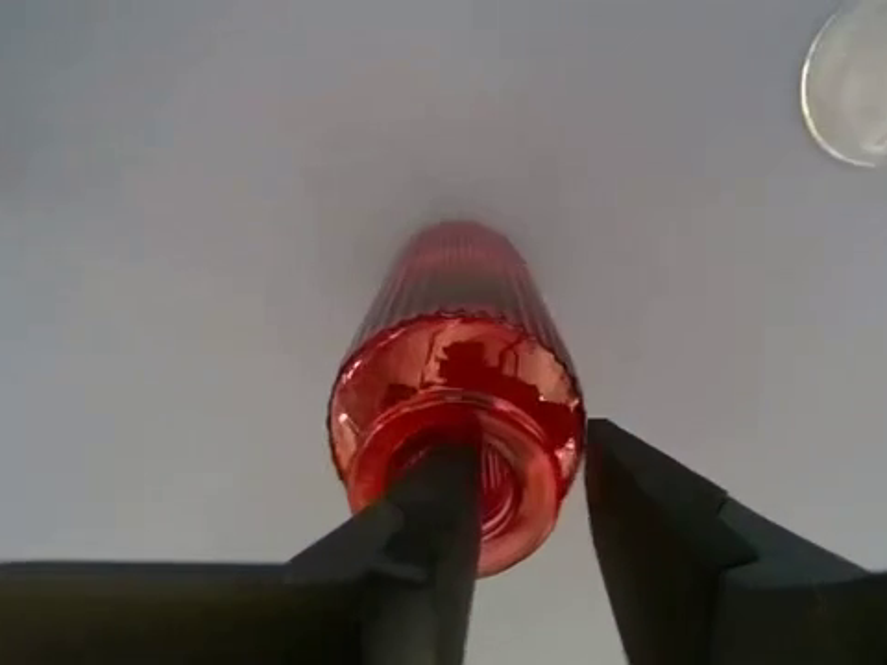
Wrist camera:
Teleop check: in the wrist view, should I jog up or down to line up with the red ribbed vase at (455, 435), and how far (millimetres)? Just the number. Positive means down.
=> -8
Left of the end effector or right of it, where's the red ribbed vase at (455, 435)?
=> left
